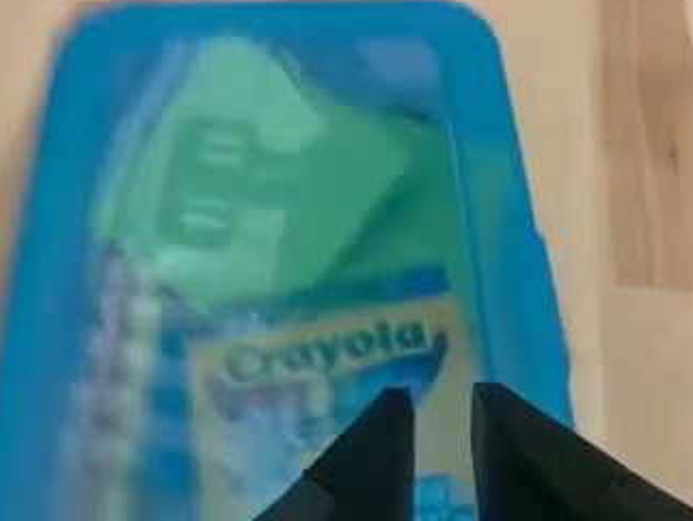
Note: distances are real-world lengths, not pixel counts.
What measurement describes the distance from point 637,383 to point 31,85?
0.760 ft

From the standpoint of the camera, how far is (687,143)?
247 mm

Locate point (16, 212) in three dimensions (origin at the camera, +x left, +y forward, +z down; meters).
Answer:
(0.108, 0.233, -0.015)

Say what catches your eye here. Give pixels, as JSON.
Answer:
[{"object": "crayon box", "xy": [324, 366]}]

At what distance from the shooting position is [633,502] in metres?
0.065

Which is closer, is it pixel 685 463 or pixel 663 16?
pixel 685 463

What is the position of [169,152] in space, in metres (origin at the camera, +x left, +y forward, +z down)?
(0.054, 0.221, -0.033)

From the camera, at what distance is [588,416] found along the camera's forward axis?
19.9 centimetres

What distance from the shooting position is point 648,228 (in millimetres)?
230

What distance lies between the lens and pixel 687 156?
0.803ft

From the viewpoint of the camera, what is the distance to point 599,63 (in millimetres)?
266

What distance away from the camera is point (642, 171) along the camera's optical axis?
241 mm

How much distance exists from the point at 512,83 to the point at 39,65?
0.175m

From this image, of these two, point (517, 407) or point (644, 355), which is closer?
point (517, 407)

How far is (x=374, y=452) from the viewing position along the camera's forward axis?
0.079 meters

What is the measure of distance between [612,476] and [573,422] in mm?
133

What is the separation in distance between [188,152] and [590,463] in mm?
173
